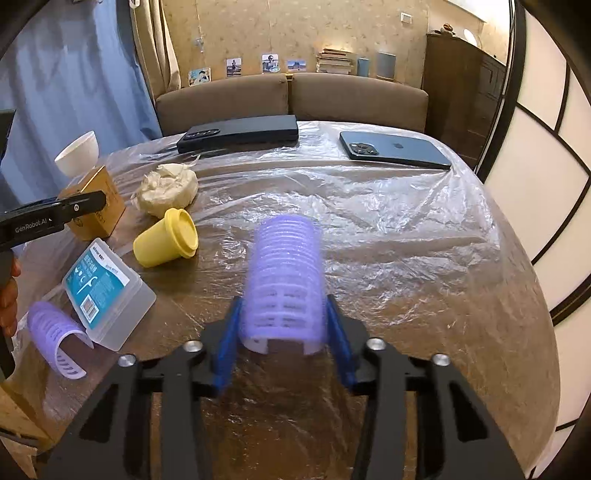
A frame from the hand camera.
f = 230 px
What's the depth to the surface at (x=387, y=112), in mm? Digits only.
1201
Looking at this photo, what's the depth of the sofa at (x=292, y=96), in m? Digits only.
1.237
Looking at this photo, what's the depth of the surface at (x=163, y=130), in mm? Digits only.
1378
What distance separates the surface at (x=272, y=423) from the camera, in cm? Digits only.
9.1
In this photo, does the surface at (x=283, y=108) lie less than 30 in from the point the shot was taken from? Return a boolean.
False
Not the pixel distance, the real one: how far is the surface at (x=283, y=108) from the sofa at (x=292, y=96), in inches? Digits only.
4.1
